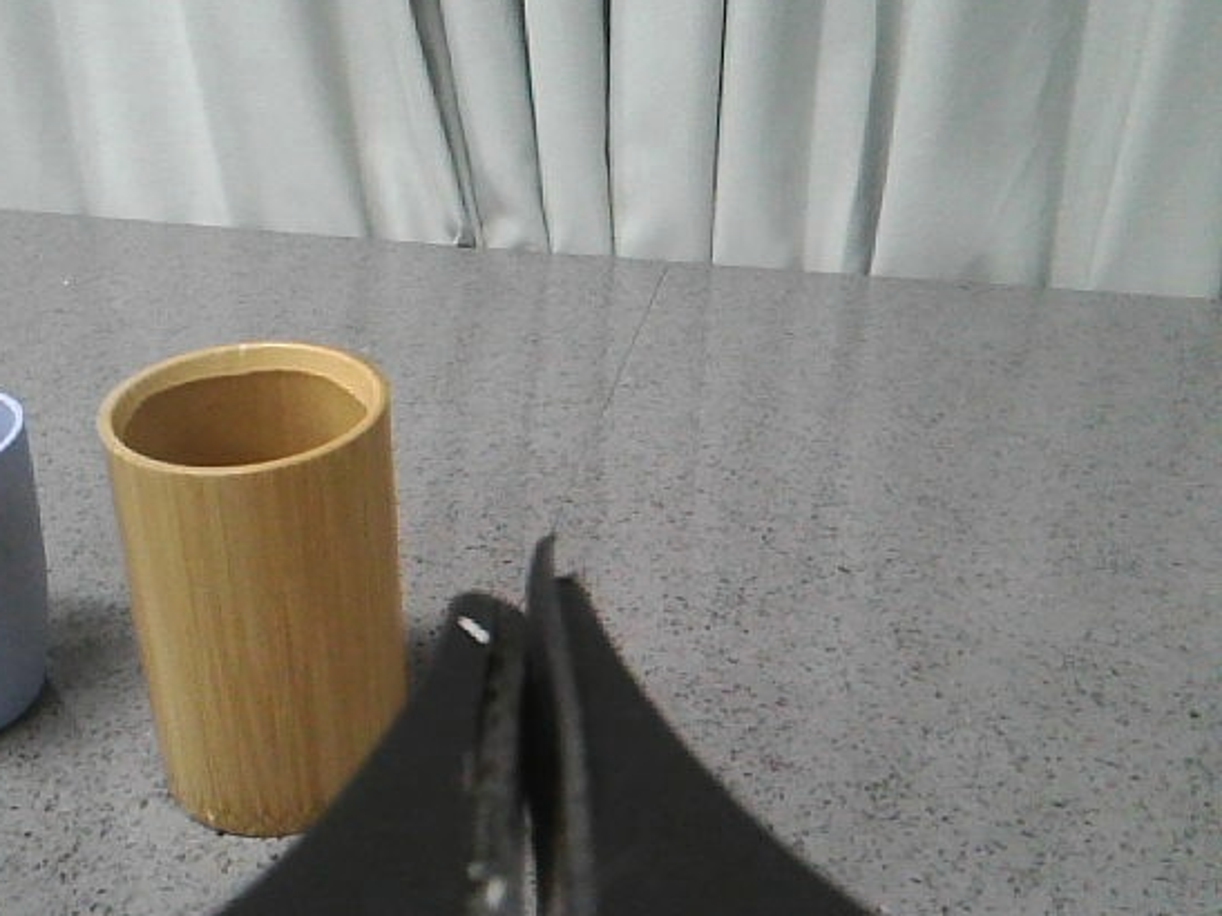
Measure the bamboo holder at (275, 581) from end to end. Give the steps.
Physical size ≈ 15.1 cm
Endpoints: (238, 344), (273, 834)
Size in pixels = √((273 - 238)² + (834 - 344)²) = 491 px
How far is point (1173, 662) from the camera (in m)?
0.402
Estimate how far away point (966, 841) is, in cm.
33.1
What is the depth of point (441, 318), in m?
0.711
